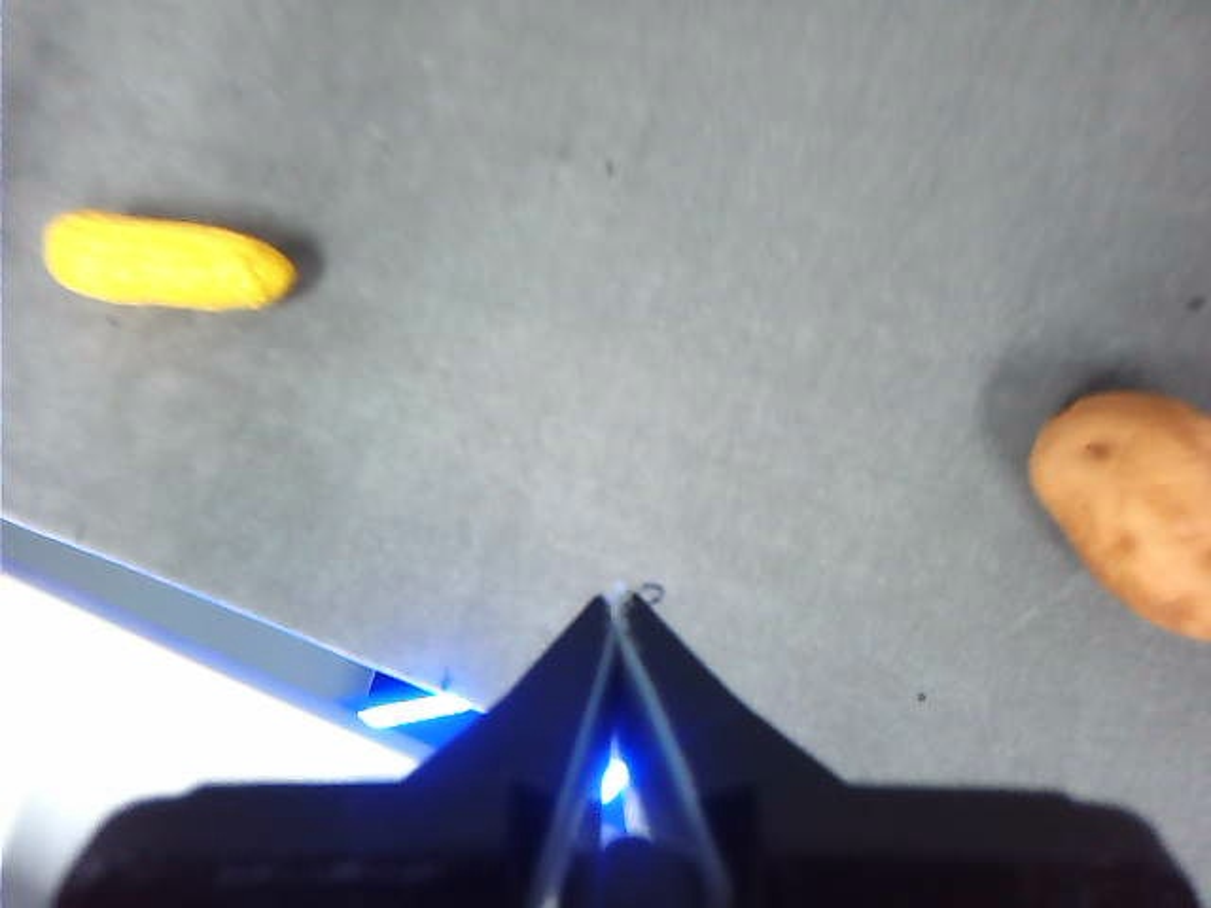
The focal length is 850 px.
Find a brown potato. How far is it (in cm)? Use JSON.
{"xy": [1130, 504], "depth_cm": 28.4}
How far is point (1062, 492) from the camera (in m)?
0.303
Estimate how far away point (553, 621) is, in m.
0.385
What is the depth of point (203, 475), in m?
0.435
